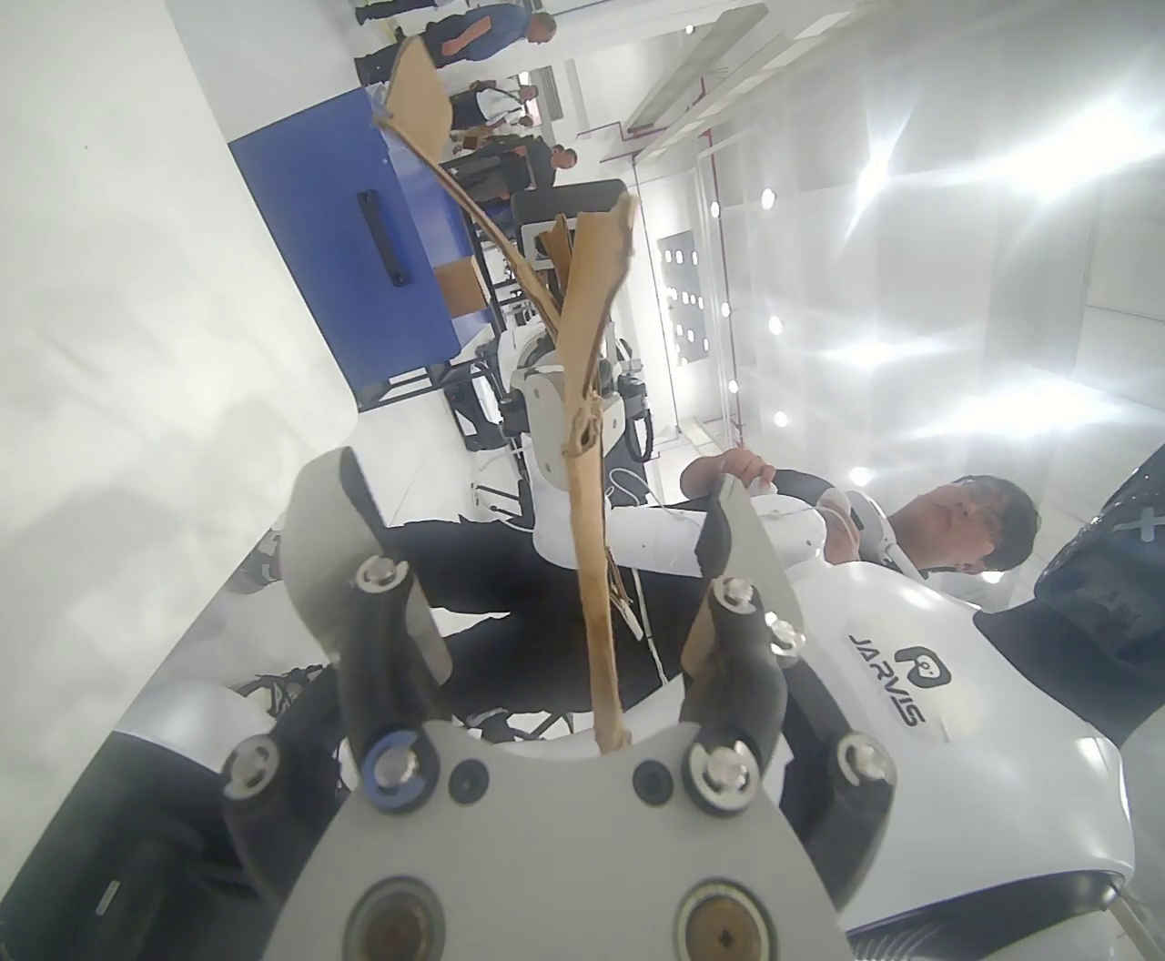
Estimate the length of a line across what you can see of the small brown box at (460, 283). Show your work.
Physical span ≈ 9.0 cm
Edge pixels: (453, 261), (470, 312)
Apparent span = √((470 - 453)² + (312 - 261)²) = 54 px
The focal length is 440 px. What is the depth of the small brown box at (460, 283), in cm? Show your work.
Depth = focal length · physical span / apparent span = 440 · 9.0 / 54 = 73.3 cm
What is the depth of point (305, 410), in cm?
51.7
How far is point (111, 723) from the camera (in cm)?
23.6
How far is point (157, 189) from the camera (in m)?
0.369
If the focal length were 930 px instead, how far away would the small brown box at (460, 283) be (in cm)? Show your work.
Depth = focal length · physical span / apparent span = 930 · 9.0 / 54 = 155.0 cm
